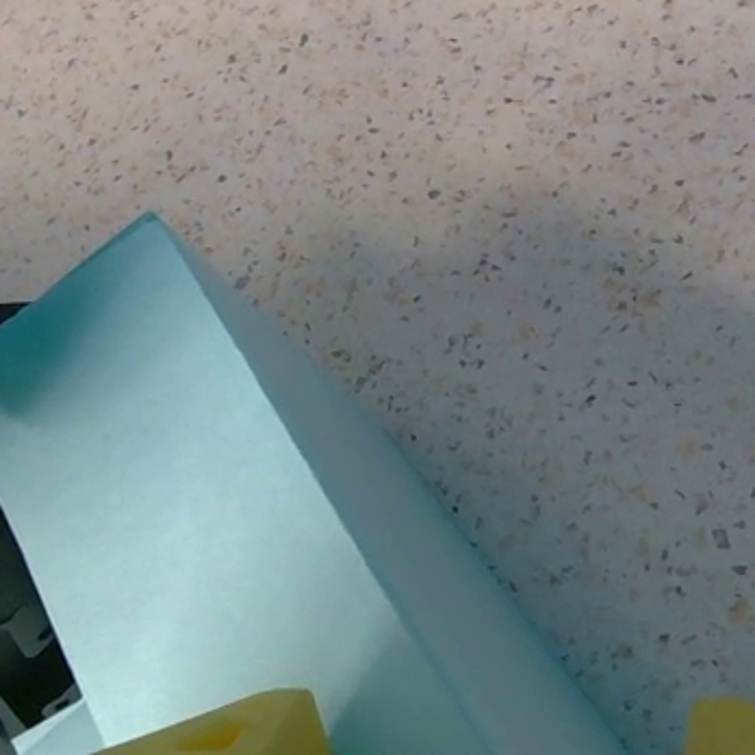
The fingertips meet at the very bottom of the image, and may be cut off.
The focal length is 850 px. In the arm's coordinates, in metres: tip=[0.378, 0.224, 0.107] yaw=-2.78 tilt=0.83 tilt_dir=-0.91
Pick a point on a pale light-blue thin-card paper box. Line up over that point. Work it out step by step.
Pale light-blue thin-card paper box: at (231, 536)
Going straight down, the gripper lands at: (499, 740)
Error right in the image: about -0.033 m
Error up in the image: about 0.023 m
Image right, in the arm's axes = (cos(yaw), sin(yaw)) = (cos(-2.78), sin(-2.78)) = (-0.935, -0.354)
Image up, in the arm's axes = (-sin(yaw), cos(yaw)) = (0.354, -0.935)
Move = error right * image right + error up * image up = -0.033 * (-0.935, -0.354) + 0.023 * (0.354, -0.935) = (0.039, -0.010) m
New position = tip + move = (0.378, 0.224) + (0.039, -0.010) = (0.417, 0.214) m
Length of the move = sqrt(0.039^2 + (-0.010)^2) = 0.040 m
Lined up already (within 0.02 m)? 0.040 >= 0.02, so no
